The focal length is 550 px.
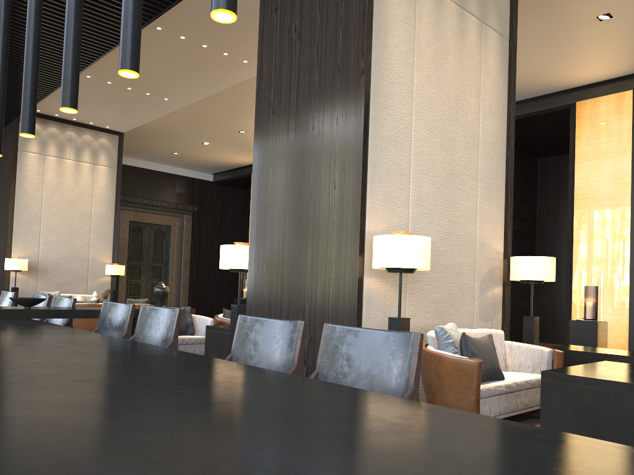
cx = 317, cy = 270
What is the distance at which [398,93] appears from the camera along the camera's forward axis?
13.3ft

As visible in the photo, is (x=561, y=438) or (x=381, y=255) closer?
(x=561, y=438)

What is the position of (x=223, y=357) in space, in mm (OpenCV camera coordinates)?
(-987, 925, 5765)

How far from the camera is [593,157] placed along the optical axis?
8.66 metres

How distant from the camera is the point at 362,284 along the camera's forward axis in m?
3.77

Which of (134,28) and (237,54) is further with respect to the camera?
(237,54)

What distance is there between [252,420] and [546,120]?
1006 centimetres

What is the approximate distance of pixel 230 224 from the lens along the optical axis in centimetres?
1726

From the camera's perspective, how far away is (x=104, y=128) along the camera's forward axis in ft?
37.7

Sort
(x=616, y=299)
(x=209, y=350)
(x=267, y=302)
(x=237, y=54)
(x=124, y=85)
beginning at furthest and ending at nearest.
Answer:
(x=124, y=85), (x=616, y=299), (x=237, y=54), (x=209, y=350), (x=267, y=302)

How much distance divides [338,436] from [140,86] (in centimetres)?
919

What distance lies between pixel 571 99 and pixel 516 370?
6.26m

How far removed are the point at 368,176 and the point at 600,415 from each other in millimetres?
2050

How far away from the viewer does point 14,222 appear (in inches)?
407

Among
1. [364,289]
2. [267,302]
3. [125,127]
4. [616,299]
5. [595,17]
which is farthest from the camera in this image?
[125,127]

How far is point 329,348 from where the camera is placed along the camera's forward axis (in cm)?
208

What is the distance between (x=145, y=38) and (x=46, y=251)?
5357mm

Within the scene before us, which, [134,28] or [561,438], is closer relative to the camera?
[561,438]

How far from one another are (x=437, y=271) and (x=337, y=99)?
154 centimetres

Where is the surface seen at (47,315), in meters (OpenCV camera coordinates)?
(-1.74, 0.29, 3.54)

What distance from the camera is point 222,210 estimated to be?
17056mm

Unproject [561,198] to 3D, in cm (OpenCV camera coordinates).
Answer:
(532, -156, 1191)

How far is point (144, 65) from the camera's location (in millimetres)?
8101
